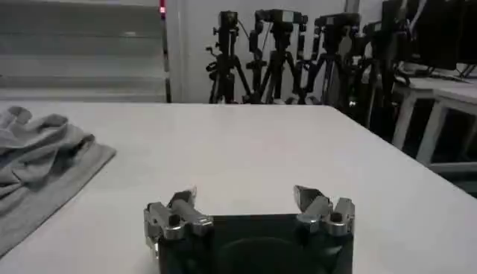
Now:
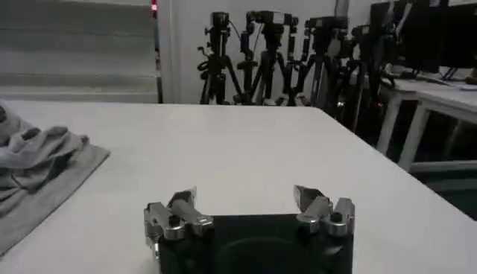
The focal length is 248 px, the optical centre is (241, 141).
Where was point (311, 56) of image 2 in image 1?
[322, 55]
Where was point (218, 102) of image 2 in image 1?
[226, 102]
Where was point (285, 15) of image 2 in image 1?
[295, 13]
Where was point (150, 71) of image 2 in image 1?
[159, 73]
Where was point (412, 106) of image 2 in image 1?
[428, 104]
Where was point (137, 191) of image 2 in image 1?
[142, 191]
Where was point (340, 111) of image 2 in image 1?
[352, 110]
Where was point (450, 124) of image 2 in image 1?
[469, 125]
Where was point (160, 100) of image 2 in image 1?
[168, 101]
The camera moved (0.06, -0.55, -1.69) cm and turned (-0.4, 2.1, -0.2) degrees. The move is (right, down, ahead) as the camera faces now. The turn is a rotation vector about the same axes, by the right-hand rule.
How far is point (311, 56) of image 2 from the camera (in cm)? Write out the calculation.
Same point in image 1: (322, 55)
Lens distortion: small
With the camera's turn undone = (322, 55) rotated by (0.4, -2.1, 0.2) degrees = (313, 54)
Parallax in x = 313 - 311 = 2 px, too small to triangulate
Depth: about 128.7 cm
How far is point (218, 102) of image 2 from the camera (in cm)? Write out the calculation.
Same point in image 1: (226, 102)
Lens distortion: small
With the camera's turn undone = (226, 102) rotated by (0.4, -2.1, 0.2) degrees = (217, 100)
Parallax in y = 100 - 102 = -2 px, too small to triangulate
Depth: about 110.7 cm
